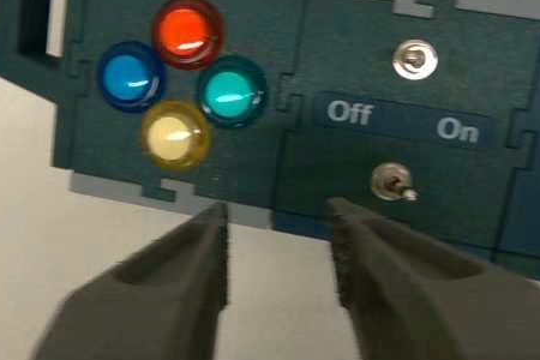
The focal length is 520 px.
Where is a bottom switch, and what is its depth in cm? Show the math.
Position in the image: (389, 185)
Opposite edges: (370, 182), (412, 182)
Span in the image = 412 - 370 = 42 px
Physical span ~ 1.8 cm
Distance = focal length * physical span / span in the image = 520 * 1.8 / 42 = 22.3 cm
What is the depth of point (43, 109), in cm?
34.8
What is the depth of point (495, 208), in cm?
22.9
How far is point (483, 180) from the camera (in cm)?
22.9
